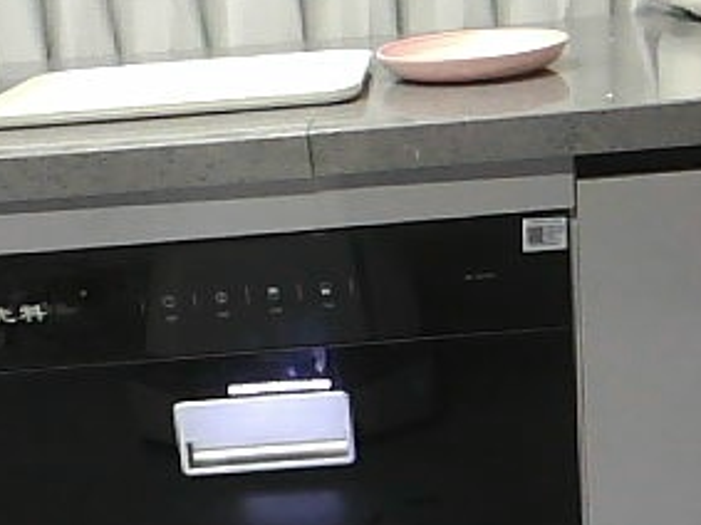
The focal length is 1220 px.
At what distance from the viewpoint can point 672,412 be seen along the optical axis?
44.60 inches

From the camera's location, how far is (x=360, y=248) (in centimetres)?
110.3

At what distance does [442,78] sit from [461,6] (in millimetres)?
476

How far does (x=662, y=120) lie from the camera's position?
1.038m

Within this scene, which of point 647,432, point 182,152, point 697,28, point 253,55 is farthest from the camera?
point 253,55

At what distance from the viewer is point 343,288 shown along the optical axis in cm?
111.5

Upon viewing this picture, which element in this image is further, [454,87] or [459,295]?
[454,87]

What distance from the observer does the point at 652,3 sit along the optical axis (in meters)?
1.642

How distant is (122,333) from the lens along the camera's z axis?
1.137m

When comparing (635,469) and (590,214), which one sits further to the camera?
(635,469)

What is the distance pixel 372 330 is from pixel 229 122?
22.9 centimetres

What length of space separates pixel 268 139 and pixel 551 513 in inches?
17.89

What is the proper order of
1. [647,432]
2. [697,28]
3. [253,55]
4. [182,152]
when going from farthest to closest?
[253,55] → [697,28] → [647,432] → [182,152]

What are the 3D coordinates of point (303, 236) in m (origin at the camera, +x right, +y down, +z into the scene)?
(-0.041, -0.022, 1.101)

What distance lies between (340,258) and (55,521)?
388 mm

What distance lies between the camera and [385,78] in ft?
4.197

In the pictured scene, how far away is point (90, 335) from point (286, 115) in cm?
27.0

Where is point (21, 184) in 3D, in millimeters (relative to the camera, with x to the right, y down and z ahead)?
(-282, -66, 1082)

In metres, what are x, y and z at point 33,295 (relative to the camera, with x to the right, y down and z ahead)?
(-0.285, 0.032, 1.128)

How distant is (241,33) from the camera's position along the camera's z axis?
1680 mm

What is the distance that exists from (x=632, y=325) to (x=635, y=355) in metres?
0.030

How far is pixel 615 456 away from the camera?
1.151m

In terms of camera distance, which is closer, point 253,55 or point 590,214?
point 590,214
